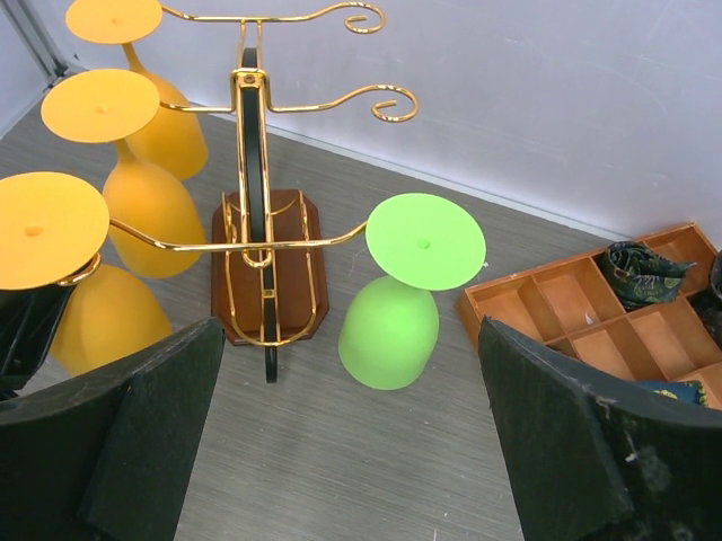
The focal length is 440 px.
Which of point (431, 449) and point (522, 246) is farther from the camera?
point (522, 246)

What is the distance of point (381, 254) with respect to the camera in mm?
269

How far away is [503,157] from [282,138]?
1.058 feet

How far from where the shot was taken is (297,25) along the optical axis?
535 mm

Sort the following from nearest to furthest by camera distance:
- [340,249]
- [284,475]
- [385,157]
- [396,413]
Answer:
[284,475] → [396,413] → [340,249] → [385,157]

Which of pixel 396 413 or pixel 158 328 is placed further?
pixel 396 413

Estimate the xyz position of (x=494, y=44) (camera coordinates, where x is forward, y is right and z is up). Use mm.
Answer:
(478, 152, 251)

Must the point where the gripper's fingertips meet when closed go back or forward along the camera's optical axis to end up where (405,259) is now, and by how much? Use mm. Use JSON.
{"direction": "forward", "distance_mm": 118}

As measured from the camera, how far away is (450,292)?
566 millimetres

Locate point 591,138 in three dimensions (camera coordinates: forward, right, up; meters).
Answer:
(0.533, 0.287, 0.167)

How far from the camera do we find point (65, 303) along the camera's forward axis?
25.9 centimetres

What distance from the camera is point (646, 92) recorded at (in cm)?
46.7

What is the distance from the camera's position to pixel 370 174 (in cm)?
64.6

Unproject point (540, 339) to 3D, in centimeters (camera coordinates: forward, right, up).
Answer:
(54.0, 22.7, -7.9)

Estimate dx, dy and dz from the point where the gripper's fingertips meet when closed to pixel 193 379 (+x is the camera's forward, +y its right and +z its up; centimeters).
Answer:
(-2.5, -4.3, -1.1)

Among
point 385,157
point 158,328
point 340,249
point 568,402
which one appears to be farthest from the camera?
point 385,157

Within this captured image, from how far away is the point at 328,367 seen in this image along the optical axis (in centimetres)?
50.9

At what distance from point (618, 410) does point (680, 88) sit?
1.729ft

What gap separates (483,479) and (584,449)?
436 mm

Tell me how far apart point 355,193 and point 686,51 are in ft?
1.285

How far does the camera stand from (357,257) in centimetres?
57.9

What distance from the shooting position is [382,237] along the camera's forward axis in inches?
10.80

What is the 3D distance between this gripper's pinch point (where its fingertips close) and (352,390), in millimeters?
367

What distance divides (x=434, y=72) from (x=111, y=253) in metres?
0.457

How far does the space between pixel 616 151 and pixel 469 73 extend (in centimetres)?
20.5

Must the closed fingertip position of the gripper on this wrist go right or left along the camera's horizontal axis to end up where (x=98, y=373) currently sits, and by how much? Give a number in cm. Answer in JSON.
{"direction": "left", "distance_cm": 5.4}

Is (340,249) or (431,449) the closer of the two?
(431,449)
